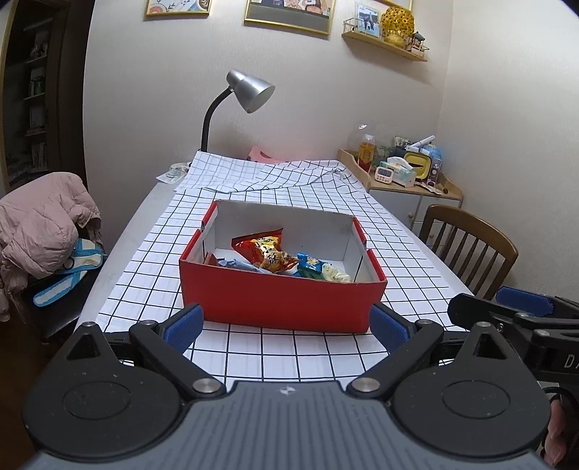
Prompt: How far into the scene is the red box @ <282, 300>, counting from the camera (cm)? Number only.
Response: 35.4

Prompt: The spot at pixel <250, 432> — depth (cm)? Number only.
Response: 4.4

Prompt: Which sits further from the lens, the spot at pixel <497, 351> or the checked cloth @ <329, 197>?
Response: checked cloth @ <329, 197>

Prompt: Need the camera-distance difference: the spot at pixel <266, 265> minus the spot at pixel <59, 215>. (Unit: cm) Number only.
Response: -26.2

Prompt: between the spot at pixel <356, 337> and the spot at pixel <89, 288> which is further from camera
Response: spot at pixel <89, 288>

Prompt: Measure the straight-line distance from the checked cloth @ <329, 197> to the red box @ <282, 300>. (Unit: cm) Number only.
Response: 62.3

